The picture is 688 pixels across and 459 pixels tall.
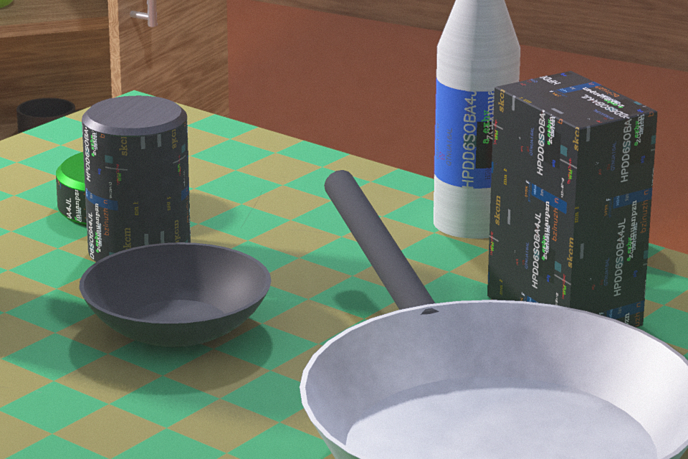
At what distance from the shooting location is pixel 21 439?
1271 mm

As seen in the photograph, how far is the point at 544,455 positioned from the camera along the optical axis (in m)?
1.25

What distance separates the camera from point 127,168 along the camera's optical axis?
4.776 feet

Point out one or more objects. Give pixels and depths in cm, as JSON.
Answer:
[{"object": "bowl", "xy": [175, 292], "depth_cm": 144.6}]

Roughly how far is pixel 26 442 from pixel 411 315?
0.25 m

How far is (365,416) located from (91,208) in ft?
0.99

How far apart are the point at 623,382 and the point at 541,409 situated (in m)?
0.05

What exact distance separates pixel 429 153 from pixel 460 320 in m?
2.29

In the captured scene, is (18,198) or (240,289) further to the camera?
(18,198)

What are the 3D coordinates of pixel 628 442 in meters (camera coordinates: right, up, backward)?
(0.171, -0.128, -1.263)

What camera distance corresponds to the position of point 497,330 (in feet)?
4.41

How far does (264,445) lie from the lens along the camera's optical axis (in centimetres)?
126.6

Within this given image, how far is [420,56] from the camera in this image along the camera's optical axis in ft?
13.45

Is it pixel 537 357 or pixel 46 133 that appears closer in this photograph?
pixel 537 357

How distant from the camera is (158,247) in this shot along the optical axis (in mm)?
1453

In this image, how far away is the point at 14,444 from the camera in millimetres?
1266

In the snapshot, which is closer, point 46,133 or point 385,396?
point 385,396

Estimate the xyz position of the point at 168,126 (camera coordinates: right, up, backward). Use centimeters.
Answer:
(-12.2, 7.1, -145.7)
